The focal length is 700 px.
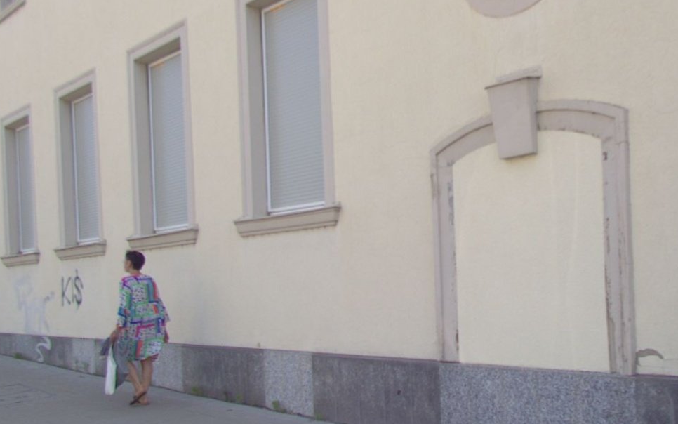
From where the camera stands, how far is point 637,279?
415cm

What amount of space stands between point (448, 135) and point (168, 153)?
4759 mm

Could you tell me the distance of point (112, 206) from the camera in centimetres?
979

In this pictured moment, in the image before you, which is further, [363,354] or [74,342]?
[74,342]

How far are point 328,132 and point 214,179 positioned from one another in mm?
1913

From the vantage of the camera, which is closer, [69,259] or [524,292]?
[524,292]

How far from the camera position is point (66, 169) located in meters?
11.2

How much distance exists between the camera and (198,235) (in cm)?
814

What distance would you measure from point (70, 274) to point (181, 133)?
335 centimetres

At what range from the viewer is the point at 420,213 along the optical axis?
557 cm

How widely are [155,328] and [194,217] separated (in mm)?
1329

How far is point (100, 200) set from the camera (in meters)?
9.98

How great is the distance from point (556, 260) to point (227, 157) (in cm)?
420

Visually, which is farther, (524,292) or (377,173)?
(377,173)

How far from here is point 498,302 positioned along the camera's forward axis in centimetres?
493

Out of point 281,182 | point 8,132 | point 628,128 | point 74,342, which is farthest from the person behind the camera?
point 8,132

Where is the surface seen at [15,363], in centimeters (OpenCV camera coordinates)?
(-506, 237, 1165)

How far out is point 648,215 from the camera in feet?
13.5

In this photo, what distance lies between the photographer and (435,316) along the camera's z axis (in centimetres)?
541

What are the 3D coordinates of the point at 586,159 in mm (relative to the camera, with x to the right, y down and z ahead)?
(1616, -335, 4462)

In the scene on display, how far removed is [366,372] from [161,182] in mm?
4461

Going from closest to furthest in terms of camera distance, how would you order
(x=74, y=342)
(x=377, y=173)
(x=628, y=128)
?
(x=628, y=128) → (x=377, y=173) → (x=74, y=342)

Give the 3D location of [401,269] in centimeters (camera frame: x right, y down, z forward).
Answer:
(52, 45, 570)
